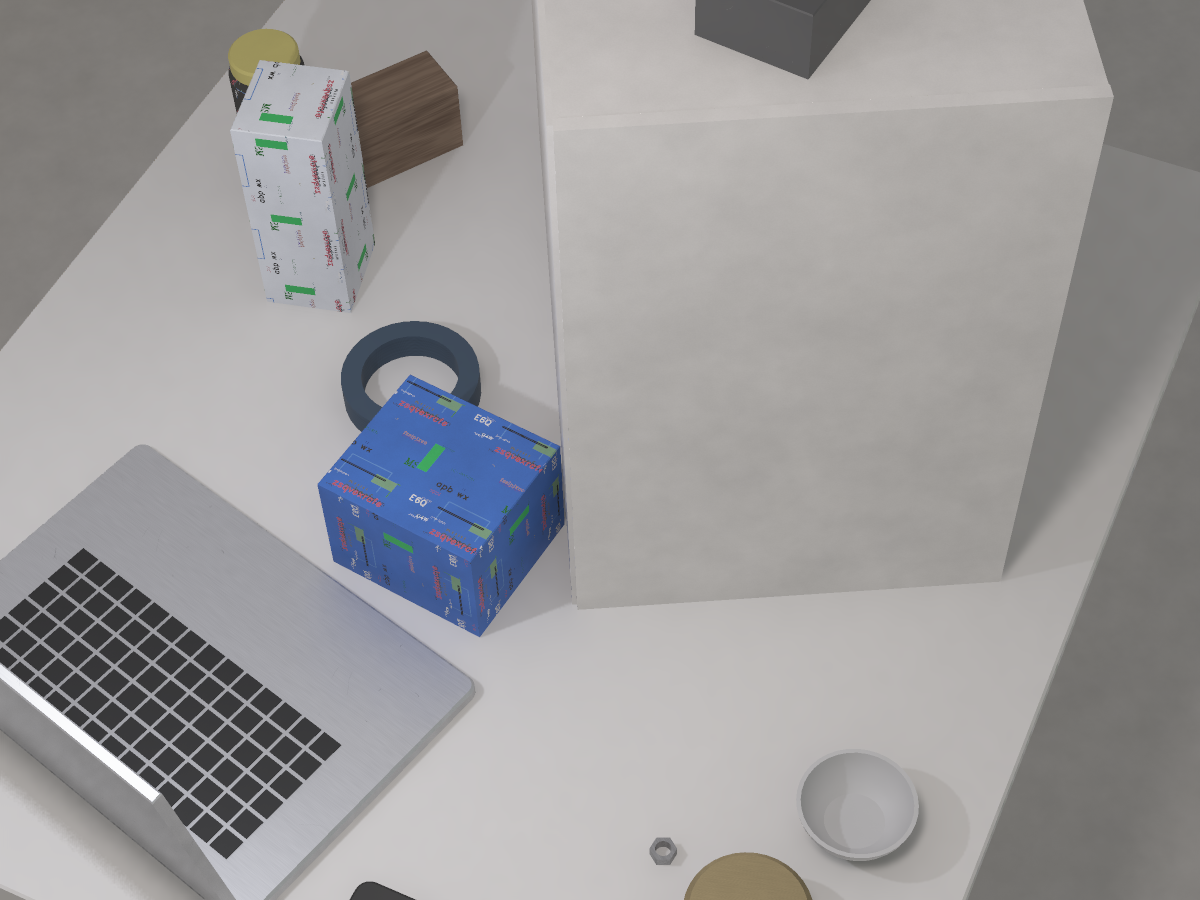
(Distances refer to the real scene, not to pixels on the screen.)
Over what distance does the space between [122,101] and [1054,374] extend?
70.81 inches

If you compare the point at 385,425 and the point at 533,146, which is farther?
the point at 533,146

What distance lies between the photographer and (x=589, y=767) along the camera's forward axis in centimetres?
148.1

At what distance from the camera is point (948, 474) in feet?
4.777

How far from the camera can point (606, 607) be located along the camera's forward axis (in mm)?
1559

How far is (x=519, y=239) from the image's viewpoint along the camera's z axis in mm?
1780

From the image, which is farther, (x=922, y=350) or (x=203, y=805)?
(x=203, y=805)

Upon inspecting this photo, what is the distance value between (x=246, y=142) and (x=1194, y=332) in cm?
157.5

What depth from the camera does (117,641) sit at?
1535mm

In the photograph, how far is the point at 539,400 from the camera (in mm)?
1677

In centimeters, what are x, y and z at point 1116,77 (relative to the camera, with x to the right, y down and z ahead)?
(73.9, -53.3, 307.2)

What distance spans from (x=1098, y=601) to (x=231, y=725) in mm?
1343

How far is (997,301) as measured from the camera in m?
1.315

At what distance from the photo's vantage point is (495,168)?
183.1 cm

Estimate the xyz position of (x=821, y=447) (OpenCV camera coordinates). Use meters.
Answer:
(0.147, -0.002, 1.422)

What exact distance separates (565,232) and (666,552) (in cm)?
34.0

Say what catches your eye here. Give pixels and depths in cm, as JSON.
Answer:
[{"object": "block", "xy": [405, 116], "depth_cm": 178.2}]
